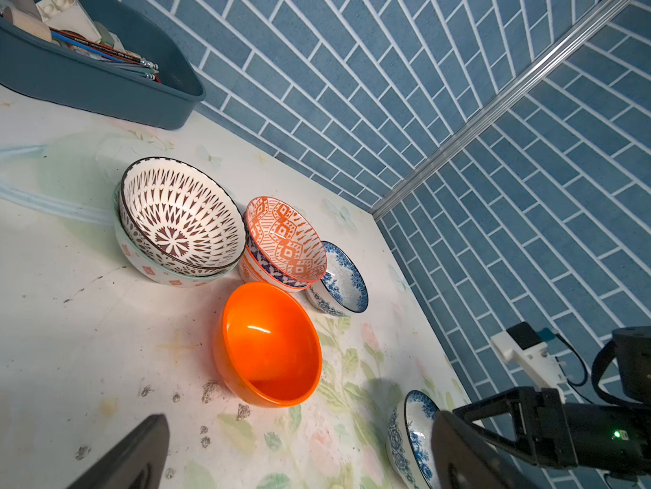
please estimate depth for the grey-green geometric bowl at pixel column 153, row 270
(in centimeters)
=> 20.8 cm.
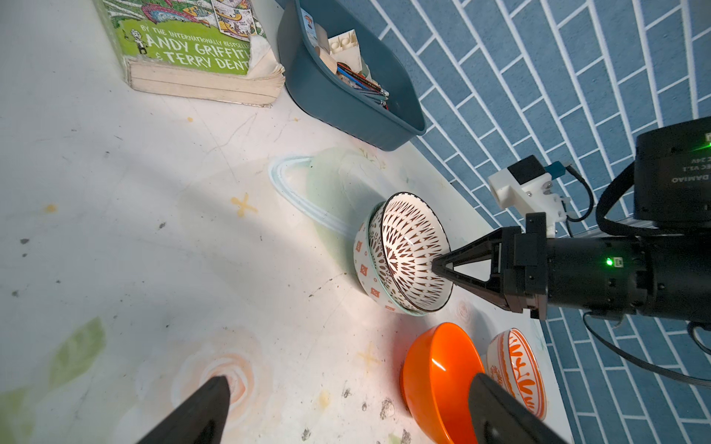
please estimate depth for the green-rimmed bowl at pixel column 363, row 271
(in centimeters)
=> 23.9 cm.
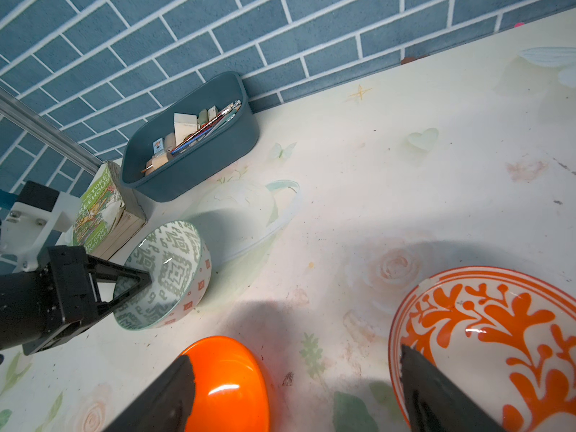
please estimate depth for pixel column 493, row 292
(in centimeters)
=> 16.3 cm.
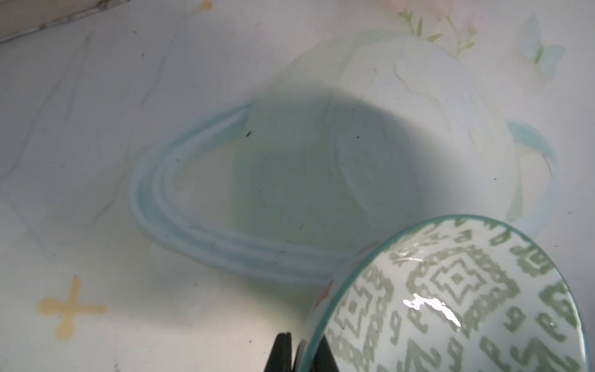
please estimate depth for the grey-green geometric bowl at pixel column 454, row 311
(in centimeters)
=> 11.6 cm.
